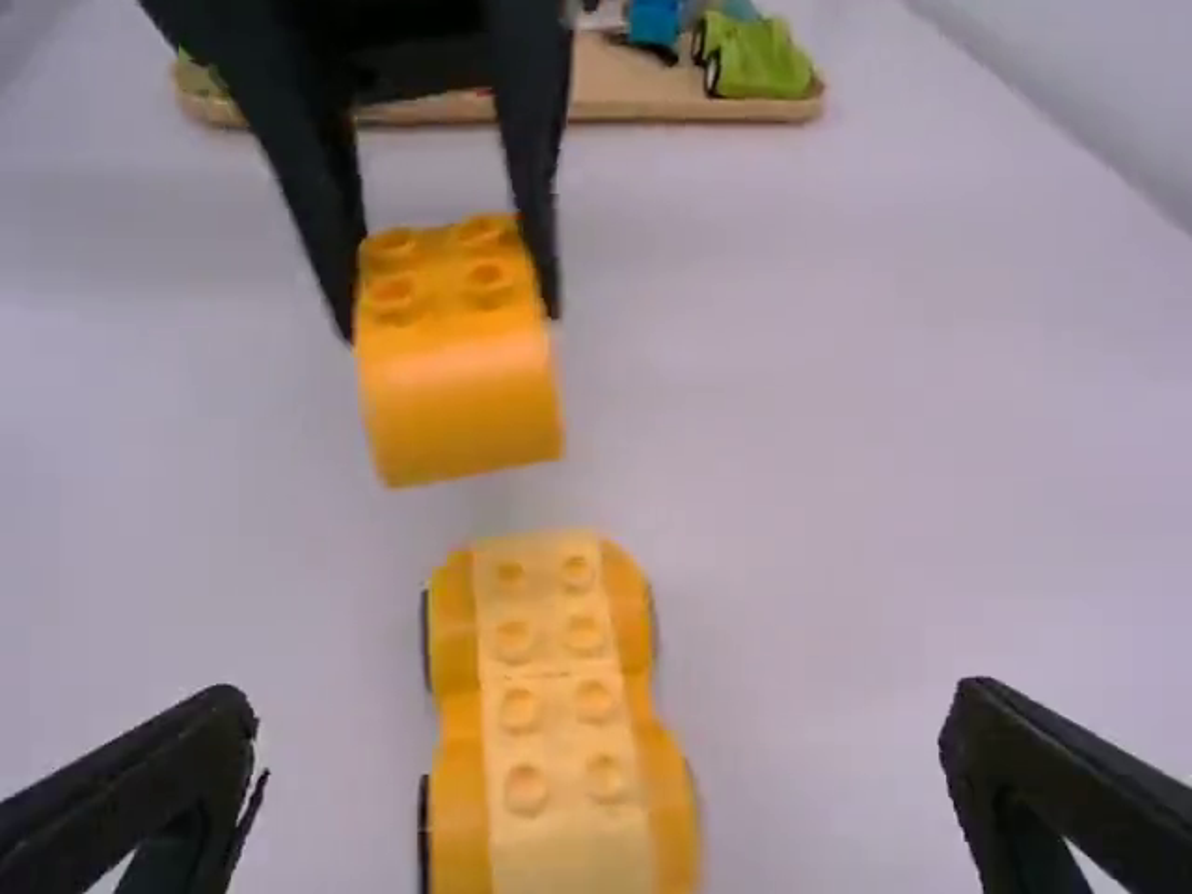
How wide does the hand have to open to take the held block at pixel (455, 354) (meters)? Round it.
Approximately 0.03 m
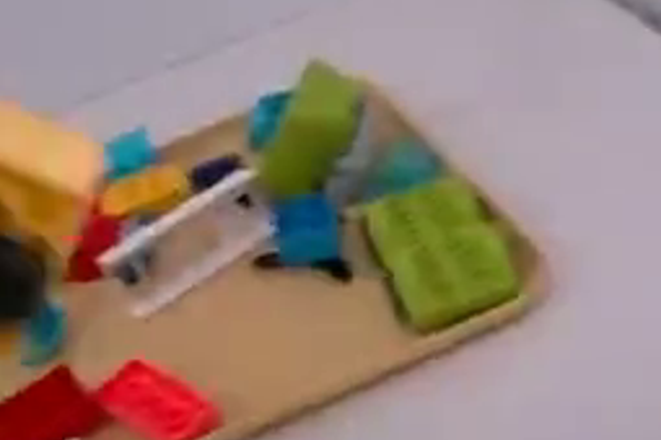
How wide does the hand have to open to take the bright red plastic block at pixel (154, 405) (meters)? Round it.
Approximately 0.04 m
